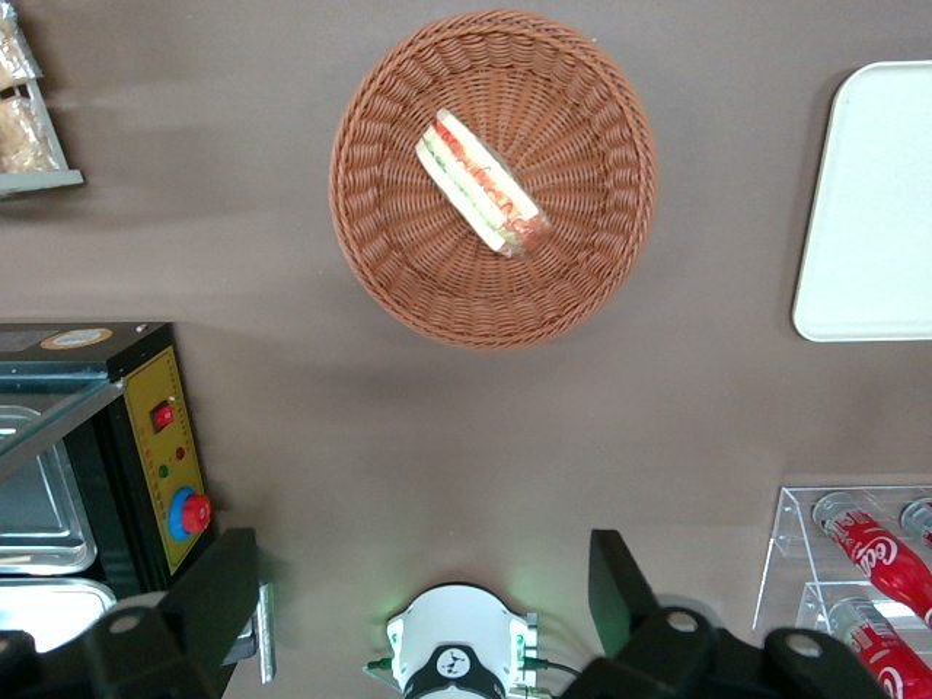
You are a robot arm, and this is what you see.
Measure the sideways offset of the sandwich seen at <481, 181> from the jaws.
2.3 centimetres to the right
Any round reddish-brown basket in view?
yes
